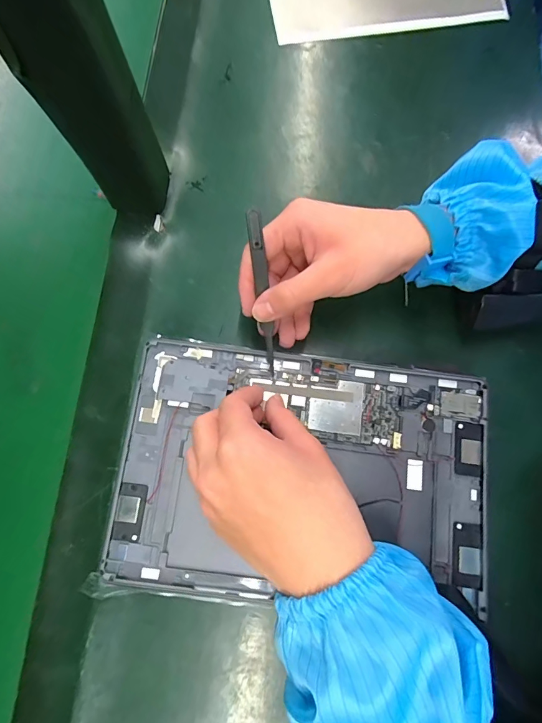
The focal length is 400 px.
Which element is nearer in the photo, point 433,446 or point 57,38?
point 57,38

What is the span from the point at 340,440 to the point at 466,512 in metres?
0.100

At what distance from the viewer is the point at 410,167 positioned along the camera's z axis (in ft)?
1.201

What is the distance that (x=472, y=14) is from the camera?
41.2 centimetres

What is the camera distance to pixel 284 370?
0.294 meters

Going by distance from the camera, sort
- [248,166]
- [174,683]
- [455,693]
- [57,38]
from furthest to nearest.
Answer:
[248,166], [174,683], [57,38], [455,693]

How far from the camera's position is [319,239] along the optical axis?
252 mm

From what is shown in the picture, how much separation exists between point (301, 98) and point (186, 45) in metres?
0.131

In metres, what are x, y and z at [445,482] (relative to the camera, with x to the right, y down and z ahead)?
(0.124, 0.086, 0.282)

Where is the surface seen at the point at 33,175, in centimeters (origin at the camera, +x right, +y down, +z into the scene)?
(-22.4, -17.5, 37.3)

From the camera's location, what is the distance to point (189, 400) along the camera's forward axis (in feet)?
0.929

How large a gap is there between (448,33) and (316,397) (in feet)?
1.376

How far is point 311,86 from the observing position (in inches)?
14.85

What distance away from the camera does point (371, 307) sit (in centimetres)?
33.5

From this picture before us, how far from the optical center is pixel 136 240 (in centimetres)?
33.7

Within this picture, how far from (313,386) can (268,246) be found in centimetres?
10.4

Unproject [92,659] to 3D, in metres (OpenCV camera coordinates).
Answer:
(-0.123, 0.206, 0.274)

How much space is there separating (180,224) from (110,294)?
8.7 centimetres

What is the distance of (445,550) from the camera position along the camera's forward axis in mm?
272

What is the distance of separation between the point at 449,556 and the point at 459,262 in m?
0.201

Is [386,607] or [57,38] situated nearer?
[386,607]

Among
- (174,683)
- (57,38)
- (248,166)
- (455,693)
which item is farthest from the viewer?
(248,166)

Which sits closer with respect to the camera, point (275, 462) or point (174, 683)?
point (275, 462)
